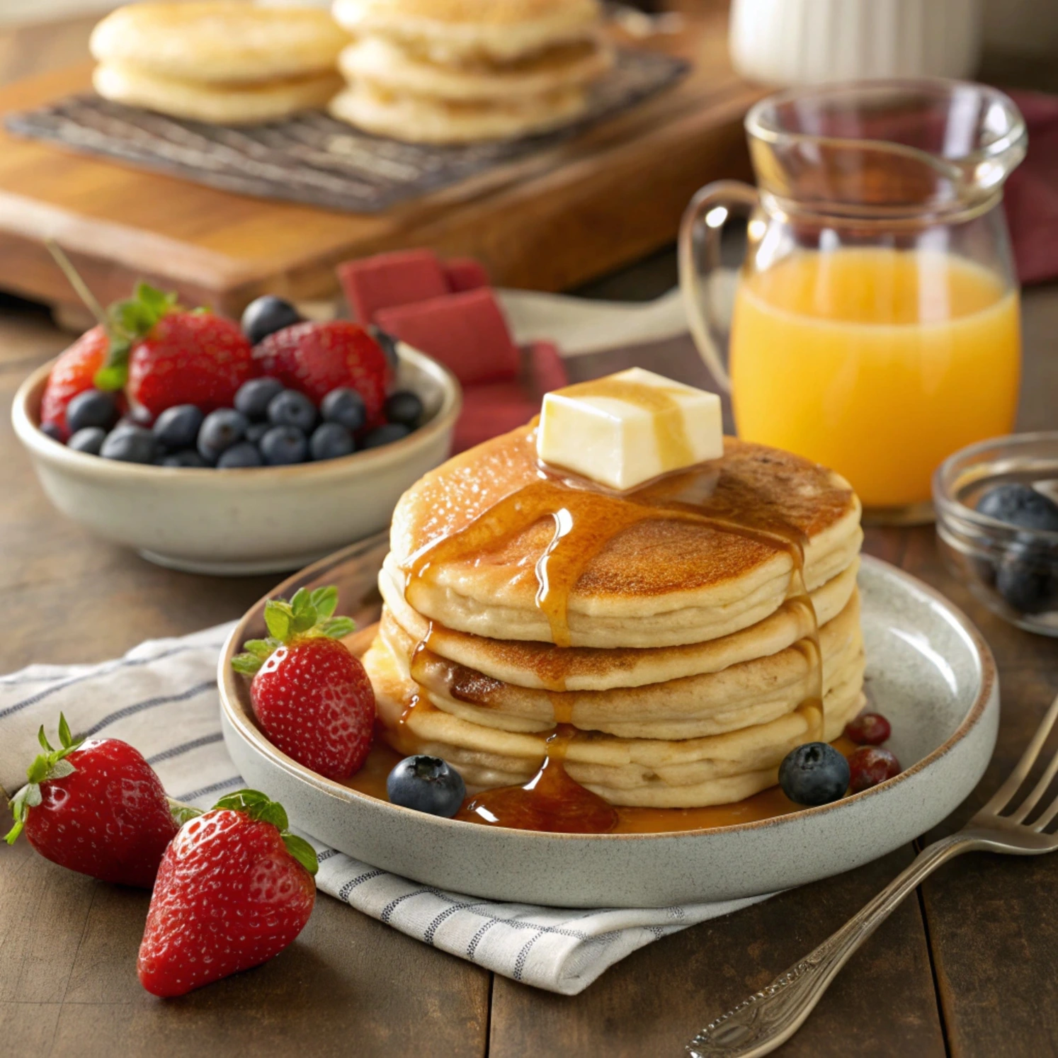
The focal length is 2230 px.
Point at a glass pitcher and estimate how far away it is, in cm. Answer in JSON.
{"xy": [867, 280], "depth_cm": 77.8}
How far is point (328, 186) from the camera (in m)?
1.016
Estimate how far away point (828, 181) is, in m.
0.841
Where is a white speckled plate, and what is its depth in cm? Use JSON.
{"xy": [668, 865], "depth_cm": 57.5}
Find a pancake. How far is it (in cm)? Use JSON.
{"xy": [605, 751], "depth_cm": 60.6}
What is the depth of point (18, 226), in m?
0.988
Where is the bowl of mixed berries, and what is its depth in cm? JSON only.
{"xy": [234, 433], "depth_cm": 74.9}
